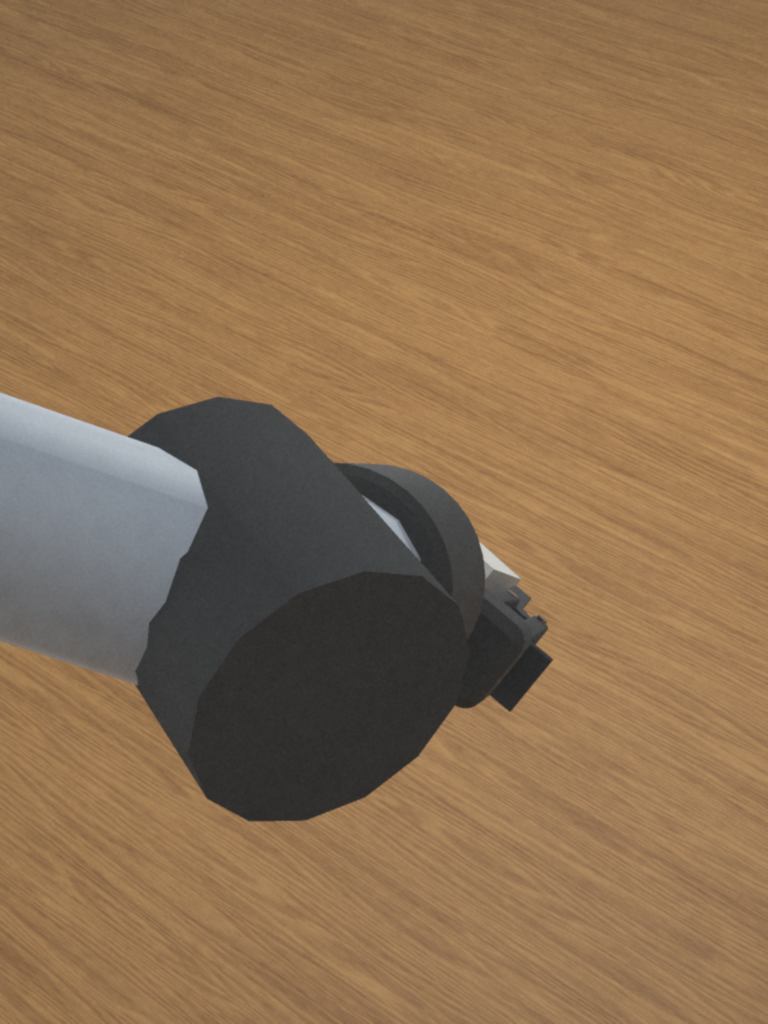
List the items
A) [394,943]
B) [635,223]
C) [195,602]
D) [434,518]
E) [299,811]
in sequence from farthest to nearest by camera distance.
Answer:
[635,223], [394,943], [434,518], [299,811], [195,602]

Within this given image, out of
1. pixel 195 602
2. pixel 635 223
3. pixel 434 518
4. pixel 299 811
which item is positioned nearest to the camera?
pixel 195 602

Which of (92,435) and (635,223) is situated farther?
(635,223)

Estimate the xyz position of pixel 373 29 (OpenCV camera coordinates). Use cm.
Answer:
(-2.2, -99.4, 373.4)

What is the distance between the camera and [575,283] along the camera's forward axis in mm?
2907

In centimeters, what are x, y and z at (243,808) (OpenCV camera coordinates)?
(-3.5, 7.3, 44.6)

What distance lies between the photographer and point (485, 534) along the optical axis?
2.38 meters

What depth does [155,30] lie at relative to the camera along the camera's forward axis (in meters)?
3.72

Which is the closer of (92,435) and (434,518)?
(92,435)

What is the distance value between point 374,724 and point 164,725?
0.05 metres

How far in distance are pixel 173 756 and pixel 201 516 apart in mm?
1637

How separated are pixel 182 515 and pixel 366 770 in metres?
0.08

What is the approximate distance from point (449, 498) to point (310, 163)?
272.9 centimetres

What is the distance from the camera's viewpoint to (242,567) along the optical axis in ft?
1.40

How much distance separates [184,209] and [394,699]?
8.936ft

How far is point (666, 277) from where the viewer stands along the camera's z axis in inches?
115.21

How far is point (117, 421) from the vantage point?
8.459 feet

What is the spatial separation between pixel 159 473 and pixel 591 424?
2.17 m

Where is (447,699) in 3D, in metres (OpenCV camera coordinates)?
(0.016, 0.048, 0.461)

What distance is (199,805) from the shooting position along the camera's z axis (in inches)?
78.12

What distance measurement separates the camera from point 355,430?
2567mm

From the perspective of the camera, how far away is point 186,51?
3632 mm

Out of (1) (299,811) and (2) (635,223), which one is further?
(2) (635,223)
